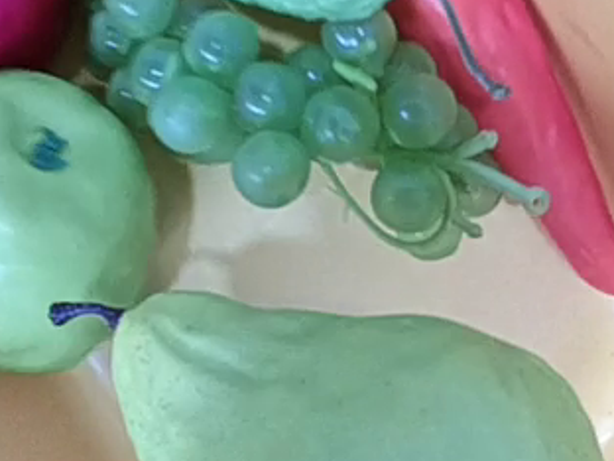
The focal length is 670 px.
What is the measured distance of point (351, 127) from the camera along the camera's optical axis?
0.15 meters

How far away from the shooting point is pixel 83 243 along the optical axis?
146mm

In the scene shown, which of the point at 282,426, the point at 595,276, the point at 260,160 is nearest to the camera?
the point at 282,426

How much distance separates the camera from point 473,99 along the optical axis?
16.7 centimetres

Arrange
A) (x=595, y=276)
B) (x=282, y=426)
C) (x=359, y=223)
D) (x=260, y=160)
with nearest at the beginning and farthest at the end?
(x=282, y=426), (x=260, y=160), (x=595, y=276), (x=359, y=223)

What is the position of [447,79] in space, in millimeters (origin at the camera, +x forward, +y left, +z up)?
(166, -36, 39)

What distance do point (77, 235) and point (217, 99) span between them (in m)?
0.04

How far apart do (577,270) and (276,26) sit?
109mm

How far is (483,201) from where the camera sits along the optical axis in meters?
0.17

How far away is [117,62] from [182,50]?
2.5 cm

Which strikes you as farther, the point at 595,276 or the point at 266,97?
the point at 595,276

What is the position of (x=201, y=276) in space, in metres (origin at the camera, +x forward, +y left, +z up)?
(0.214, 0.034, -0.015)

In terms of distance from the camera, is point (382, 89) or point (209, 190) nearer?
point (382, 89)

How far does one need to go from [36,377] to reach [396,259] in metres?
0.12

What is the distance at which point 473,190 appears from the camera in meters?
0.16

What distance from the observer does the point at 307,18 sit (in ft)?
0.48

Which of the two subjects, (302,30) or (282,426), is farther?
(302,30)

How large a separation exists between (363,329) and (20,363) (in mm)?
102

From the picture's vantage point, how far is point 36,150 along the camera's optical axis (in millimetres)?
148

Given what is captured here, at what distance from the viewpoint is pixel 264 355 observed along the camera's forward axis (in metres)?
0.09

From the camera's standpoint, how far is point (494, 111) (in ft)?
0.55

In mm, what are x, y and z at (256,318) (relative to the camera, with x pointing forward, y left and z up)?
(99, 7, -13)
